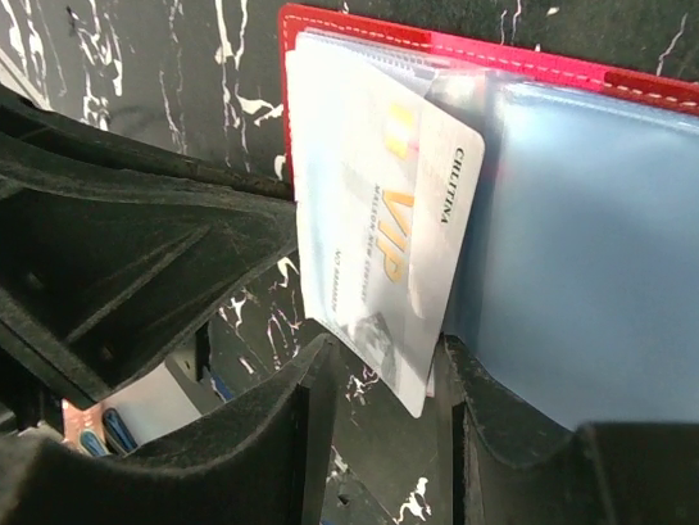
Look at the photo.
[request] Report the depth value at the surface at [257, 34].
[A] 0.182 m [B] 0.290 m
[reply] [A]
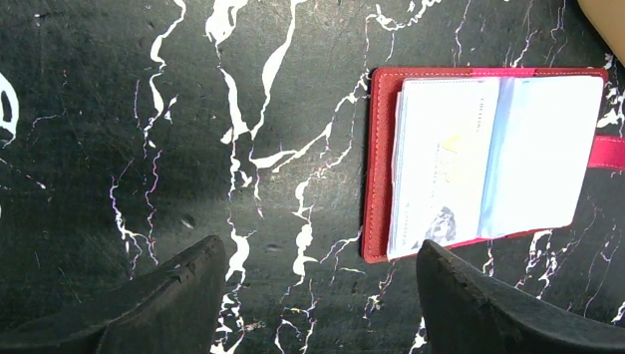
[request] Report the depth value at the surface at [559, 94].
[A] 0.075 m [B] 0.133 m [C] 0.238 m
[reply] [C]
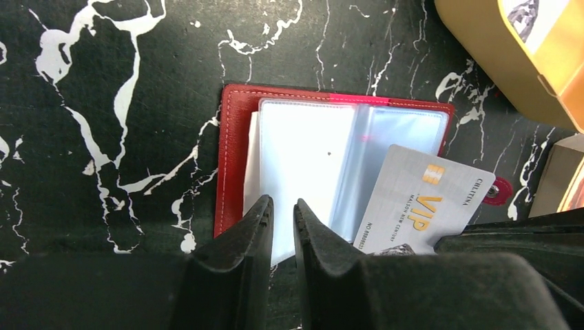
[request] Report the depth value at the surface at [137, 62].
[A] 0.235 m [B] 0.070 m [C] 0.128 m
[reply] [C]
